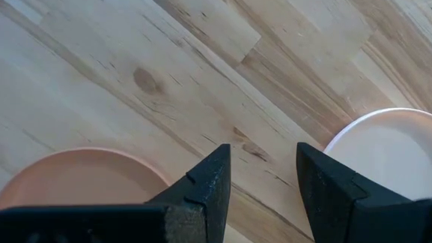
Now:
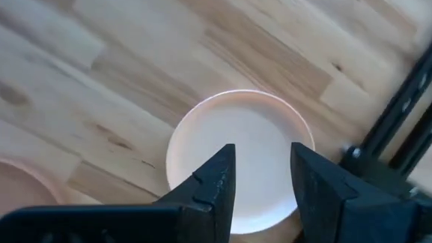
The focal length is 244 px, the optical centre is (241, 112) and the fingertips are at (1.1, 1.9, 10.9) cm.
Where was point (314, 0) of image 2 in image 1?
out of view
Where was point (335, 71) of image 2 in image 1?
out of view
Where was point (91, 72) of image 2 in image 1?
[240, 66]
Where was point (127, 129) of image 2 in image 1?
[267, 137]
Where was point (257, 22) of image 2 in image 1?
[424, 33]
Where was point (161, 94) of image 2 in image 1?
[311, 102]
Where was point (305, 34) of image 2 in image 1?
out of view
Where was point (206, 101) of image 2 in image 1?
[363, 119]
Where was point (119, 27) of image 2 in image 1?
[280, 19]
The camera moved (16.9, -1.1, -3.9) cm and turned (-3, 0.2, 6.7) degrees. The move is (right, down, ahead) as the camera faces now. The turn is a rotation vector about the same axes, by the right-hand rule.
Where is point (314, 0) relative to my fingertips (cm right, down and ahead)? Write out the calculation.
Match in image 1: out of view, so can't triangulate
Depth by eye ~ 30.1 cm
Right of the camera = (x - centre x) * depth / focal length = (314 - 241) * 30.1 / 244 = 9.0 cm
Down from the camera = (y - centre y) * depth / focal length = (0 - 112) * 30.1 / 244 = -13.8 cm
Offset = (right, down, depth) - fingertips = (9.0, -13.8, 30.1) - (1.1, 1.9, 10.9) = (7.9, -15.7, 19.2) cm
Is that point where the fingertips would close? no
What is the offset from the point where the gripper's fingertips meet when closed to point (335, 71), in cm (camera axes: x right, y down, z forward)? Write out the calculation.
Match in image 1: out of view, so can't triangulate
Depth by eye ~ 31.7 cm
Right of the camera = (x - centre x) * depth / focal length = (335 - 241) * 31.7 / 244 = 12.2 cm
Down from the camera = (y - centre y) * depth / focal length = (71 - 112) * 31.7 / 244 = -5.3 cm
Offset = (right, down, depth) - fingertips = (12.2, -5.3, 31.7) - (1.1, 1.9, 10.9) = (11.1, -7.2, 20.8) cm
Is that point where the fingertips would close? no
